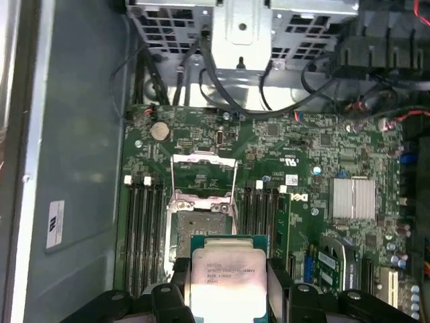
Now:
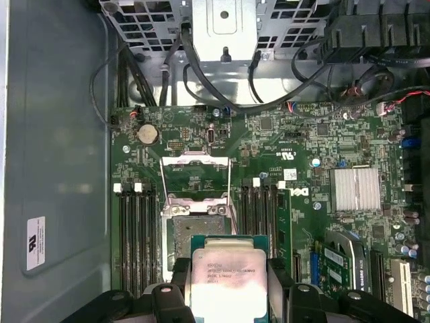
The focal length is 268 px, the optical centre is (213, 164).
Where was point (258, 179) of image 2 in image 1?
[261, 182]
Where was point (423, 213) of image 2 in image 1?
[415, 226]
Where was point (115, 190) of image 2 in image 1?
[125, 182]
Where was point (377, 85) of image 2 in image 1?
[381, 101]
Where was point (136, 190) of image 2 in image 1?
[145, 183]
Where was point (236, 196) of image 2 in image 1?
[239, 197]
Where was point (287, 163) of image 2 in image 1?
[290, 169]
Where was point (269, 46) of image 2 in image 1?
[281, 57]
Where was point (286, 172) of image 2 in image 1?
[288, 177]
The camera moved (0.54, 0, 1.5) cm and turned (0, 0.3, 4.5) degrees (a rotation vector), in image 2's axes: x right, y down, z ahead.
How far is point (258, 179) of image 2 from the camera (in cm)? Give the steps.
Match in image 1: (261, 182)
Lens distortion: small
Without the rotation = (261, 182) rotated by (0, -0.3, -4.5) degrees = (261, 178)
Disparity in x = 261 − 258 = 3 px, too small to triangulate
Depth by eye ≈ 25.5 cm
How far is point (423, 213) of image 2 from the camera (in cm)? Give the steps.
Match in image 1: (415, 226)
Lens distortion: small
Without the rotation = (415, 226) rotated by (0, -0.3, -4.5) degrees = (417, 210)
Disparity in x = 417 − 423 = -6 px, too small to triangulate
Depth by eye ≈ 25.6 cm
